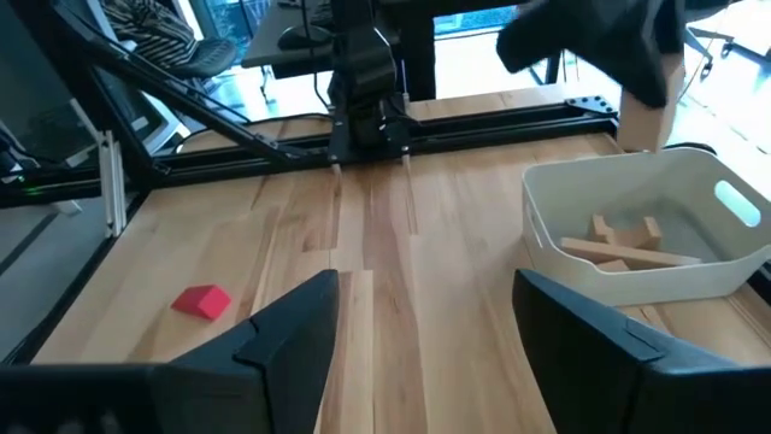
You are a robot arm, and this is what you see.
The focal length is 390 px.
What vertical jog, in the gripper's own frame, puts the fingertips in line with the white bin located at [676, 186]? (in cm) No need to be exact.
6 centimetres down.
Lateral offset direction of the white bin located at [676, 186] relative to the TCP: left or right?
Right.
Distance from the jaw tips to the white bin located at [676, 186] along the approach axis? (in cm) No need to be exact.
32 centimetres.
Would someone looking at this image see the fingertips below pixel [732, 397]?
No.
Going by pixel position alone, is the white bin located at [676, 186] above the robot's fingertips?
Yes.
